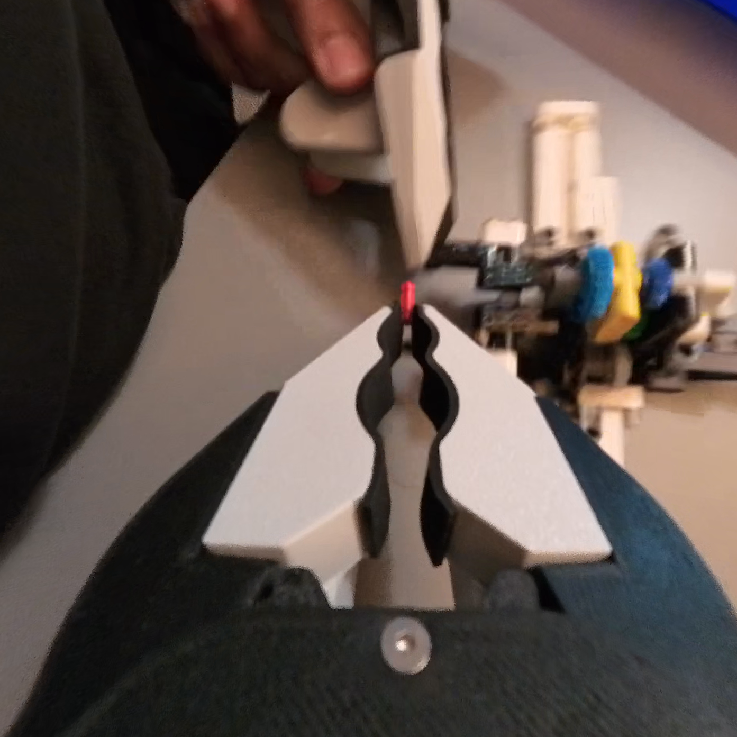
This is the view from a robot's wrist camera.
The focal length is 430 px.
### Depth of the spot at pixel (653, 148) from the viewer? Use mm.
193 mm.

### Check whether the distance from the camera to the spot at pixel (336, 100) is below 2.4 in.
No.

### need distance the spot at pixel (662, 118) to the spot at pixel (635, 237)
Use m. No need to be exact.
0.07 m.

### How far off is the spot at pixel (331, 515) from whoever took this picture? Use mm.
70 mm.

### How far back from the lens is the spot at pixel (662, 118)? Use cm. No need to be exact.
20 cm.

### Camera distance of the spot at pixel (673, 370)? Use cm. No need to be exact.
14 cm.

